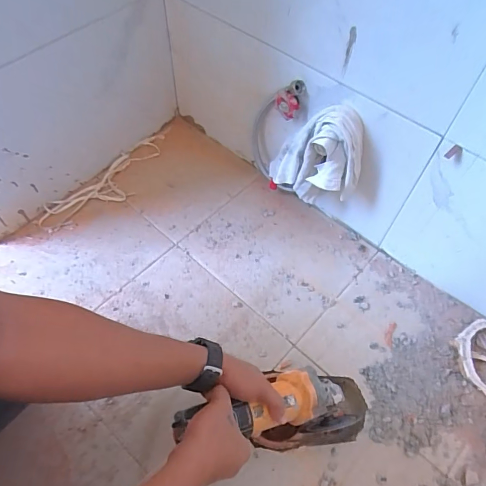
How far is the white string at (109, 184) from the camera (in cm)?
82.7
